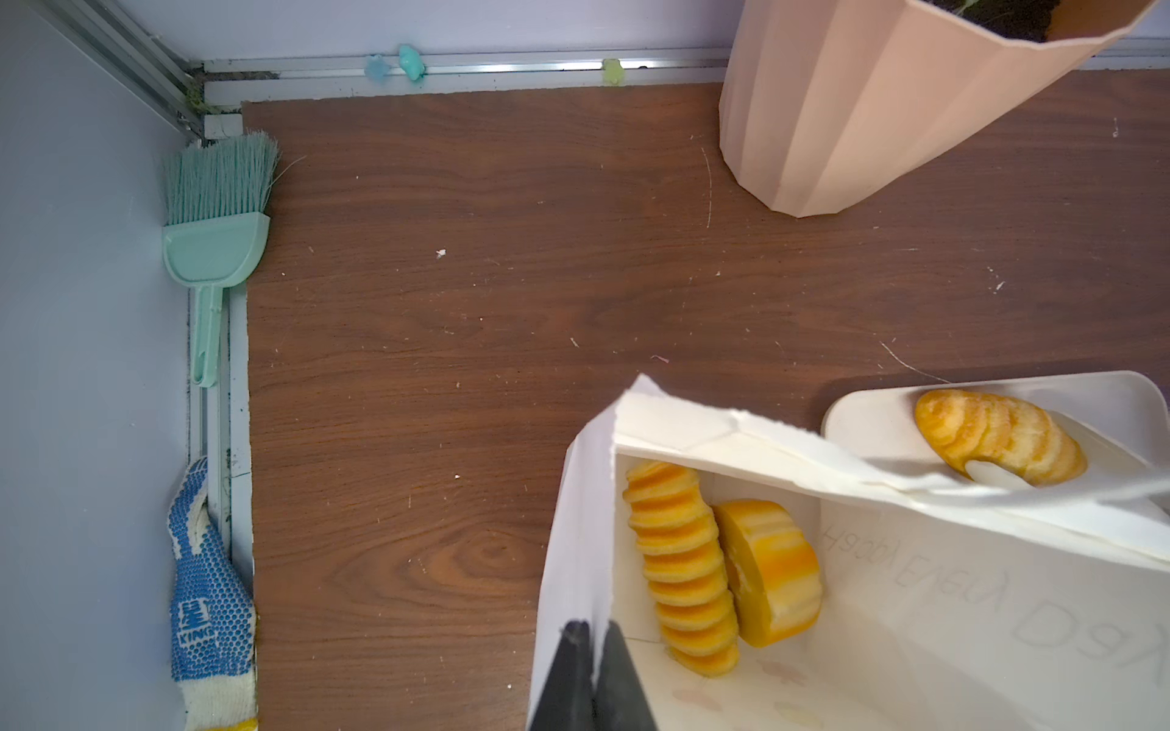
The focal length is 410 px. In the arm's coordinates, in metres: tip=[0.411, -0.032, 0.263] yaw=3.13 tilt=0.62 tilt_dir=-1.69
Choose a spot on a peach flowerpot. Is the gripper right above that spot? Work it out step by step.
Peach flowerpot: at (863, 84)
Going straight down, the gripper lands at: (562, 500)
Error right in the picture ≈ 0.158 m
Error up in the picture ≈ 0.220 m
Picture right, in the arm's axes = (cos(yaw), sin(yaw)) = (cos(3.13), sin(3.13)) = (-1.000, 0.012)
Picture up, in the arm's axes = (-sin(yaw), cos(yaw)) = (-0.012, -1.000)
Move = error right × picture right + error up × picture up = 0.158 × (-1.000, 0.012) + 0.220 × (-0.012, -1.000) = (-0.161, -0.218) m
Target = tip + move = (0.411, -0.032) + (-0.161, -0.218) = (0.250, -0.250) m
Distance to move = √((-0.161)² + (-0.218)²) = 0.271 m
Lined up (within 0.02 m)? 0.271 ≥ 0.02, so no
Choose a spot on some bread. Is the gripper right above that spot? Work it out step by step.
Bread: at (989, 427)
Going straight down, the gripper lands at: (562, 500)
Error right in the picture ≈ 0.313 m
Error up in the picture ≈ 0.052 m
Picture right, in the arm's axes = (cos(yaw), sin(yaw)) = (cos(3.13), sin(3.13)) = (-1.000, 0.012)
Picture up, in the arm's axes = (-sin(yaw), cos(yaw)) = (-0.012, -1.000)
Move = error right × picture right + error up × picture up = 0.313 × (-1.000, 0.012) + 0.052 × (-0.012, -1.000) = (-0.314, -0.048) m
Target = tip + move = (0.411, -0.032) + (-0.314, -0.048) = (0.097, -0.080) m
Distance to move = √((-0.314)² + (-0.048)²) = 0.318 m
Lined up (within 0.02 m)? 0.318 ≥ 0.02, so no
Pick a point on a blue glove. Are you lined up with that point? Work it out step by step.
Blue glove: at (213, 615)
Going straight down, the gripper lands at: (562, 500)
Error right in the picture ≈ -0.271 m
Error up in the picture ≈ -0.078 m
Picture right, in the arm's axes = (cos(yaw), sin(yaw)) = (cos(3.13), sin(3.13)) = (-1.000, 0.012)
Picture up, in the arm's axes = (-sin(yaw), cos(yaw)) = (-0.012, -1.000)
Move = error right × picture right + error up × picture up = -0.271 × (-1.000, 0.012) + (-0.078) × (-0.012, -1.000) = (0.272, 0.075) m
Target = tip + move = (0.411, -0.032) + (0.272, 0.075) = (0.683, 0.043) m
Distance to move = √(0.272² + 0.075²) = 0.282 m
Lined up (within 0.02 m)? 0.282 ≥ 0.02, so no
